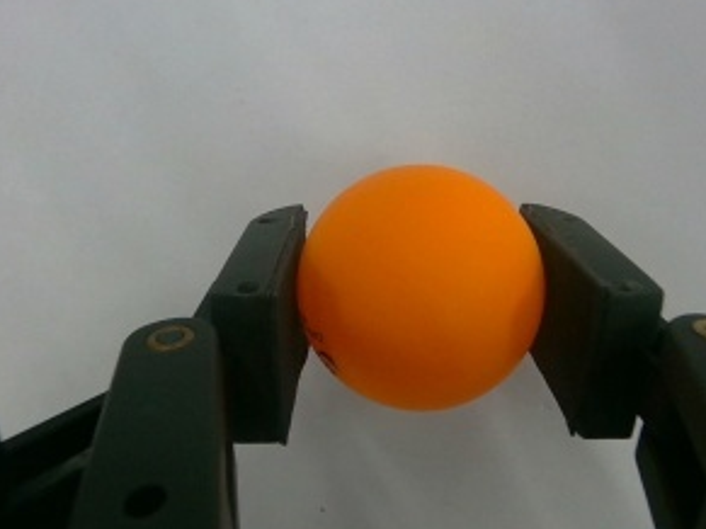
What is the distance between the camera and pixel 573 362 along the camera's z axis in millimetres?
81

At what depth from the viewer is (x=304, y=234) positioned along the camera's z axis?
10.5cm

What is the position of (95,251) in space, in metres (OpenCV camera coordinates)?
(-0.067, -0.004, 0.139)

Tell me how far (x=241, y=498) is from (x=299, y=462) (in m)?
0.02

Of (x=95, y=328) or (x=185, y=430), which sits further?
(x=95, y=328)

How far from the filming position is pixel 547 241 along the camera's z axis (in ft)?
0.30

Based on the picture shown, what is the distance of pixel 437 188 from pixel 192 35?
0.09 meters

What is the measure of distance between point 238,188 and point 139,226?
1.10 inches

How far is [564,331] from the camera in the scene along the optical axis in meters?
0.08

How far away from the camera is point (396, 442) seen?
0.13 m

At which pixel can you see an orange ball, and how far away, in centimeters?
[420,287], 8.2 centimeters

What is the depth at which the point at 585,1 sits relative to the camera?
4.94 inches

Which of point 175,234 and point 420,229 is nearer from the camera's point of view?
point 420,229

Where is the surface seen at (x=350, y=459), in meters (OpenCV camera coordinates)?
(0.000, 0.049, 0.132)

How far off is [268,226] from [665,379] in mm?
69

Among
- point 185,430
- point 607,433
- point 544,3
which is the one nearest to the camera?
point 185,430

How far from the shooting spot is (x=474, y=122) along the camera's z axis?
5.07 inches

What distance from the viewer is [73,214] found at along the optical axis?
5.51 inches
